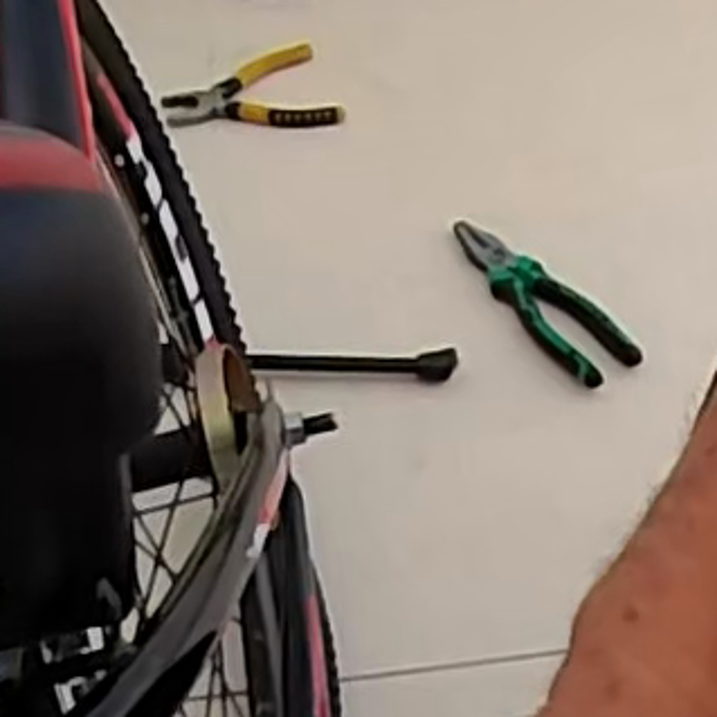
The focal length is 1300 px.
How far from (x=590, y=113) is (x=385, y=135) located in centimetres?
21.9

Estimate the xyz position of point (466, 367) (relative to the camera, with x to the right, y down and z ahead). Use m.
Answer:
(0.080, 0.006, 0.962)

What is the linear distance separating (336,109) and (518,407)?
34.2 cm

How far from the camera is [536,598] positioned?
849 mm

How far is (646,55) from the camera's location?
1.291m

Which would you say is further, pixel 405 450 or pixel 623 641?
pixel 405 450

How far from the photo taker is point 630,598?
0.290 metres

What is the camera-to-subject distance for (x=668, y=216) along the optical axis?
4.041 feet

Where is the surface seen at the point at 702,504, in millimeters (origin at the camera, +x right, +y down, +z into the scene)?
(76, 32, 287)

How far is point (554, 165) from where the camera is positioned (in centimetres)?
123.6

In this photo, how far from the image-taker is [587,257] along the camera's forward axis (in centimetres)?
122.3

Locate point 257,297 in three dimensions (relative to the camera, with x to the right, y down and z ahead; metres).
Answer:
(-0.074, -0.045, 0.959)

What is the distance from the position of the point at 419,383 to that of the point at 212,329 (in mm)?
187

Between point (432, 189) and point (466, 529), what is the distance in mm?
416

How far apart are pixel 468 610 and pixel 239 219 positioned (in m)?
0.450

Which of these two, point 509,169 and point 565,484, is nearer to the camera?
point 565,484

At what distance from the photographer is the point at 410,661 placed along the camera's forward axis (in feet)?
2.668

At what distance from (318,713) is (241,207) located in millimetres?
697

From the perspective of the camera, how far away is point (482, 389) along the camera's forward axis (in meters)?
0.953

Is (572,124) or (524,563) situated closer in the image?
(524,563)

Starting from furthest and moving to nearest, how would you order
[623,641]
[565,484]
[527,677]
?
[565,484] > [527,677] > [623,641]

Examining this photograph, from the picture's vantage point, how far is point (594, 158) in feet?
4.040

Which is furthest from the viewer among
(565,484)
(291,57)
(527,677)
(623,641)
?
(291,57)
